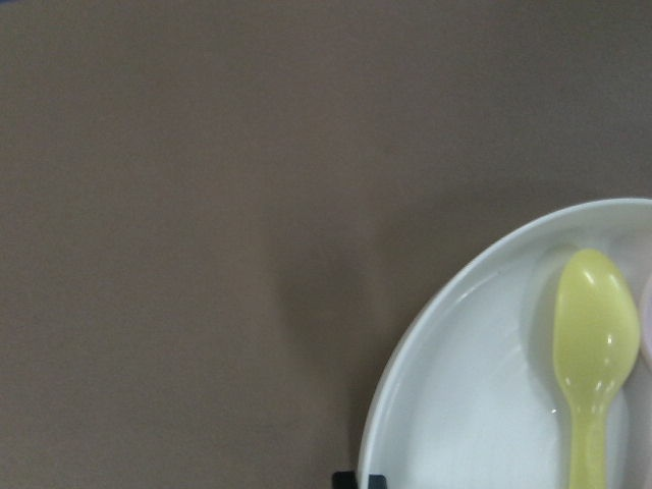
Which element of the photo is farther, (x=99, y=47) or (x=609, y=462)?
(x=609, y=462)

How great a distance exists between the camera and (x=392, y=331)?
0.171 meters

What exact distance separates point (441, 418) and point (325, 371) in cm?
4.3

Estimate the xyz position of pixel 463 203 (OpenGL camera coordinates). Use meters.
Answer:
(0.050, 0.016, -0.173)

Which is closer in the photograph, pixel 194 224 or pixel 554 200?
pixel 194 224

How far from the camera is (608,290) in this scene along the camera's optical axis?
0.171 meters

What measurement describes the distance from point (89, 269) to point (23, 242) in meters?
0.021

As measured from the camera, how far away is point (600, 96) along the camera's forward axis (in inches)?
7.04

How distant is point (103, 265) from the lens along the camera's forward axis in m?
0.154

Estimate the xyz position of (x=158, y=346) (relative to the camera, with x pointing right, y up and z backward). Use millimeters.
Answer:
(-56, -33, -158)

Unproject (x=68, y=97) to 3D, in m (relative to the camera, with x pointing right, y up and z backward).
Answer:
(-0.081, 0.047, -0.149)

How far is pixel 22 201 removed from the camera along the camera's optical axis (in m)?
0.149

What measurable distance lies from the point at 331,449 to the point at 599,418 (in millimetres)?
101

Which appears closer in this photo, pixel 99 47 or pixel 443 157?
pixel 99 47

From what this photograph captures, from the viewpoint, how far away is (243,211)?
0.160 metres

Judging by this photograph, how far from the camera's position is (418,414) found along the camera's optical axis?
16.2cm

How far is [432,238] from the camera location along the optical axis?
0.563ft

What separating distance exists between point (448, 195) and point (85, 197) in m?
0.123

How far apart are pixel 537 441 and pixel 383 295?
79 mm

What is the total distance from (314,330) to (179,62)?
0.100 metres

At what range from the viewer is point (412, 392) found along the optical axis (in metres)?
0.161
